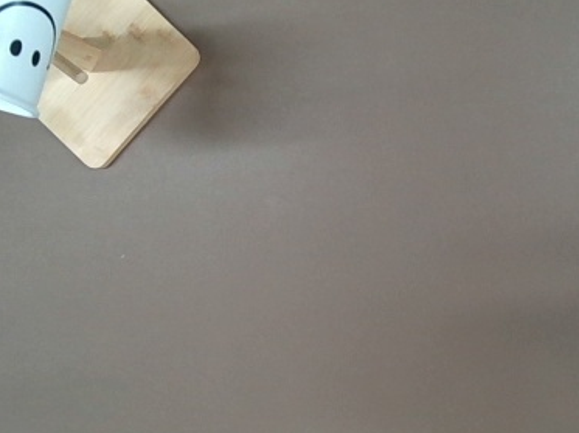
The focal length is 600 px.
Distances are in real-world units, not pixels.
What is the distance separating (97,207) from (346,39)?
0.304m

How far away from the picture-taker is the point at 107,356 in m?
0.651

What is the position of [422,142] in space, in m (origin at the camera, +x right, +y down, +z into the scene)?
(0.130, -0.073, 0.580)

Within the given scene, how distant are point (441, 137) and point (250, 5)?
22.5cm

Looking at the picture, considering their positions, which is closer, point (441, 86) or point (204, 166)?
point (441, 86)

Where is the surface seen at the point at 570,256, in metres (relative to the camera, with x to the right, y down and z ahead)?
(0.275, 0.039, 0.560)

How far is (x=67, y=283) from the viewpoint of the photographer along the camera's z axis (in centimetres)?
65.4

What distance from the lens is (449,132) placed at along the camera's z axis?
0.575m

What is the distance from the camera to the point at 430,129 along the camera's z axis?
578 millimetres

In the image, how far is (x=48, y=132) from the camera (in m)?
0.648

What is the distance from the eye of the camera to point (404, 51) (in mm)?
579

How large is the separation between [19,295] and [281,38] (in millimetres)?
383

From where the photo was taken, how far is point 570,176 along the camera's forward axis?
556 millimetres

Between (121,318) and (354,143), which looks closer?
(354,143)

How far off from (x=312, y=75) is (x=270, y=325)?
253mm

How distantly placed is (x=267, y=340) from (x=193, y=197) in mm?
164

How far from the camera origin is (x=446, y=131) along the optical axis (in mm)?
575

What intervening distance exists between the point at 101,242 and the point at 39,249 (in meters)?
0.068

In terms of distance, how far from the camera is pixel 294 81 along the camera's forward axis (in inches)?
23.61

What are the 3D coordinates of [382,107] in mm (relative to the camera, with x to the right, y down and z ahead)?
(91, -105, 586)
